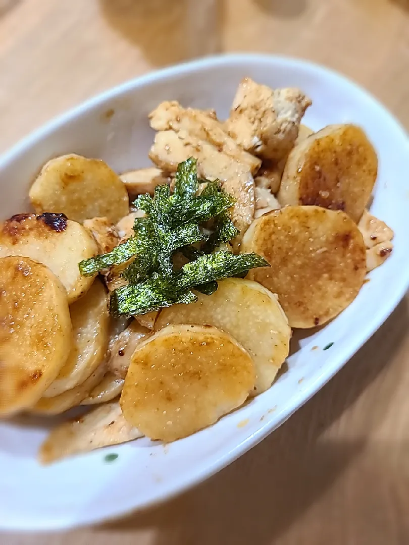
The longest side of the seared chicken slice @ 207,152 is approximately 5.5 cm.
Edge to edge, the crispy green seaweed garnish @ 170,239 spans 6.1 cm.
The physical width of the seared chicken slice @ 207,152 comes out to 2.7 cm.
